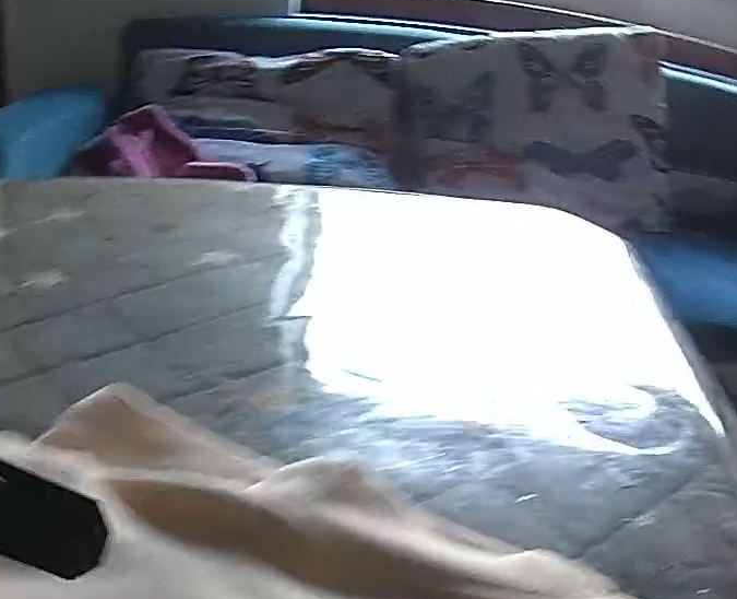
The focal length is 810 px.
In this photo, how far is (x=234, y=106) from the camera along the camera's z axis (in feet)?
6.004

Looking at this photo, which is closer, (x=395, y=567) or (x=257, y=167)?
(x=395, y=567)

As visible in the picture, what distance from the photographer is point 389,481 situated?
287 mm

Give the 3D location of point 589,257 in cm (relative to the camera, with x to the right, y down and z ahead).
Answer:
(15.0, -3.3, 54.4)

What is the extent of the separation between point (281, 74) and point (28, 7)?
0.773 m

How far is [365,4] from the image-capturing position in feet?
7.434

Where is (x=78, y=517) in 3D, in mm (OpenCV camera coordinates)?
(-57, 42, 149)

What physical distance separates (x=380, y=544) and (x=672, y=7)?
2.730 m

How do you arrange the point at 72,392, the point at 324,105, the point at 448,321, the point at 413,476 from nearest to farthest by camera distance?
the point at 413,476 → the point at 72,392 → the point at 448,321 → the point at 324,105

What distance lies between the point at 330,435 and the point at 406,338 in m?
0.098

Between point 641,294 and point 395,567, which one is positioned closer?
point 395,567

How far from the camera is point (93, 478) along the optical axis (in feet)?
0.771

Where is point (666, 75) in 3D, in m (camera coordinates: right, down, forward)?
(0.744, -0.589, 1.900)

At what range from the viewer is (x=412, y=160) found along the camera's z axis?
1.865 m

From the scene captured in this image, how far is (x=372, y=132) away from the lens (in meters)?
1.858

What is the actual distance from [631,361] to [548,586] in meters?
0.220

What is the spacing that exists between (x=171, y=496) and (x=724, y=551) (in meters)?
0.195

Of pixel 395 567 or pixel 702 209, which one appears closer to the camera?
pixel 395 567

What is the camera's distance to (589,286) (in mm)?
491

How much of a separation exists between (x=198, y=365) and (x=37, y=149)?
1280 millimetres

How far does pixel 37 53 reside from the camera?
2.027 meters

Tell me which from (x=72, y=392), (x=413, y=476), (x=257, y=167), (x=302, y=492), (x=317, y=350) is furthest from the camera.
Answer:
(x=257, y=167)

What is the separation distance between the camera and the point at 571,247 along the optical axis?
55.4 cm
